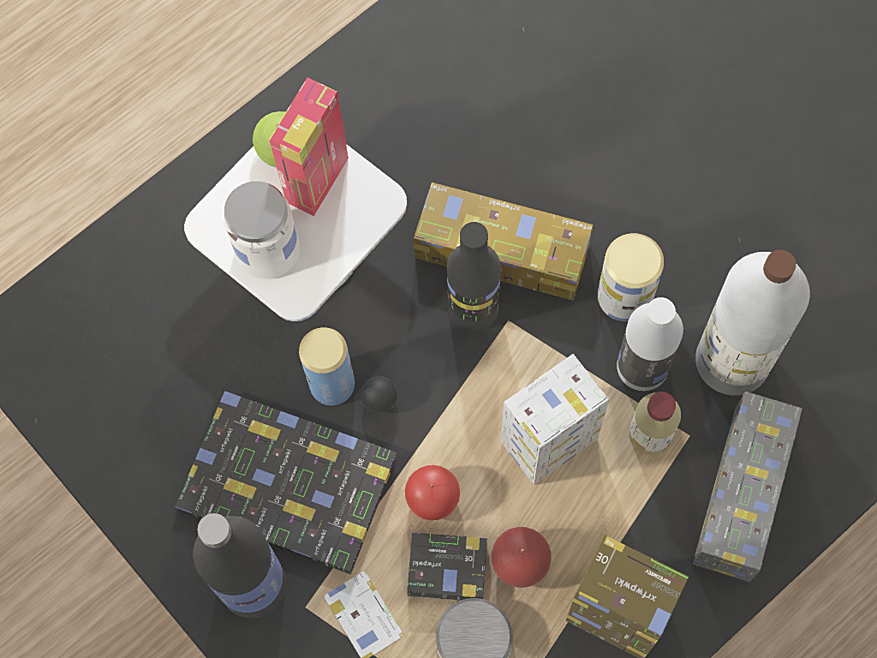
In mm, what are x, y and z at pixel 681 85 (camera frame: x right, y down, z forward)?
(303, -304, 2030)

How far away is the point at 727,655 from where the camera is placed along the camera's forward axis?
8.391 feet

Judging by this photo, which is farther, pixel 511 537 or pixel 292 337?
pixel 292 337

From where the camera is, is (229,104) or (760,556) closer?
(760,556)

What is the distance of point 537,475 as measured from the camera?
6.000ft

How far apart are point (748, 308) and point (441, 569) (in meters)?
0.45

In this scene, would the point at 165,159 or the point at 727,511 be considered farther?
the point at 165,159

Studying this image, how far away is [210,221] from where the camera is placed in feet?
6.11

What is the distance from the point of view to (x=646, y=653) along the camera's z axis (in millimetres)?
1752

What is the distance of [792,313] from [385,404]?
479mm

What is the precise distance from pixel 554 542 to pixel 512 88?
22.65 inches

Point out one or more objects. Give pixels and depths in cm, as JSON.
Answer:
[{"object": "jar", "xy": [261, 230], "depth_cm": 172.8}, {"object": "can", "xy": [629, 275], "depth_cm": 181.9}]

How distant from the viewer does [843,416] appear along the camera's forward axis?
74.30 inches

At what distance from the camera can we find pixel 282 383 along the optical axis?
191.3 centimetres

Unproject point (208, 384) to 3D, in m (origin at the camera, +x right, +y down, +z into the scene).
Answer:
(-0.271, 0.065, 1.914)

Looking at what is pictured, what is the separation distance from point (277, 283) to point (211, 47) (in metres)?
1.20

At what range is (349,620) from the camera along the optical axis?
1820 millimetres

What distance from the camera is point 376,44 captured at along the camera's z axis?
6.746 feet
